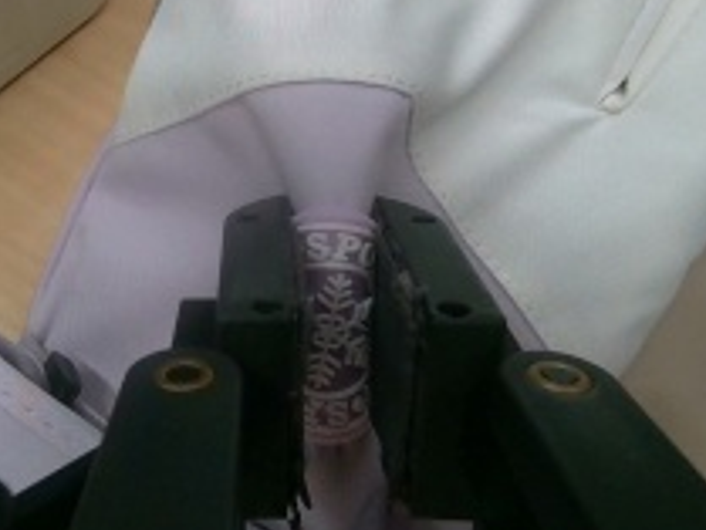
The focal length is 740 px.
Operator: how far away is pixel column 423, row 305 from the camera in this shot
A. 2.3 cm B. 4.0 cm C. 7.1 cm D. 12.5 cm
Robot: C
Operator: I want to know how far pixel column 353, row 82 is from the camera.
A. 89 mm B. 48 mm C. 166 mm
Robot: A
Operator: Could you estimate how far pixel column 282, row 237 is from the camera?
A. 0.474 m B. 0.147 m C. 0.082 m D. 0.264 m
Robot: C
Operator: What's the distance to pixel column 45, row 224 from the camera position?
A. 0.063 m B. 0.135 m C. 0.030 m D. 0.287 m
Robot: D
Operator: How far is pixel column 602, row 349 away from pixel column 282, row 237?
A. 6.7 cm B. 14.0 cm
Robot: A
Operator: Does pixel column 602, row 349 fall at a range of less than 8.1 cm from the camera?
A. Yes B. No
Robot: B
